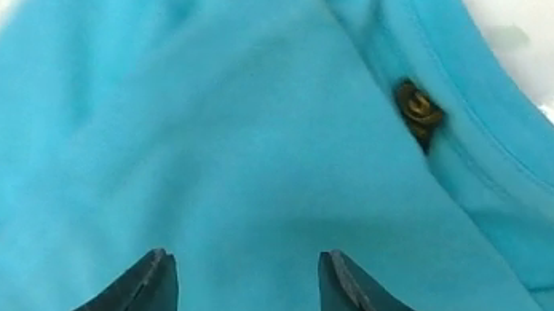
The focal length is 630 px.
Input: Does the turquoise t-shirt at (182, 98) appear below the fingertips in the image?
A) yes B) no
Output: B
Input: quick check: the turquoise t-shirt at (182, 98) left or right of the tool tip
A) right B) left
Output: B
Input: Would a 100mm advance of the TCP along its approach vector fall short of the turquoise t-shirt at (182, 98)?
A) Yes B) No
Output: B
